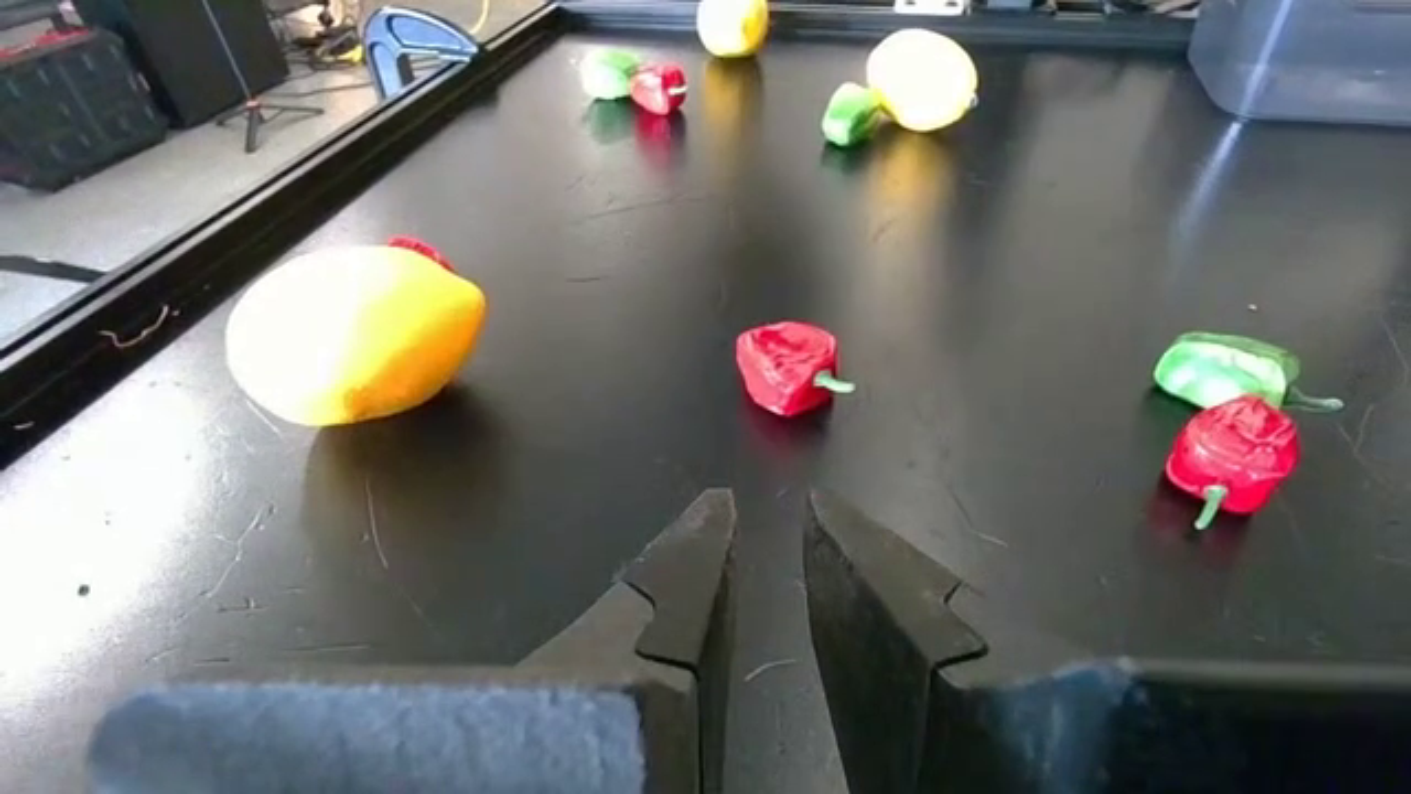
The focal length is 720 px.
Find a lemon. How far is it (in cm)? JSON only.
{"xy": [353, 331], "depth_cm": 22.1}
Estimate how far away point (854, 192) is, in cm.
36.4
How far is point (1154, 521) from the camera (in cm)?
20.7
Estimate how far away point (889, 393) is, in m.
0.252
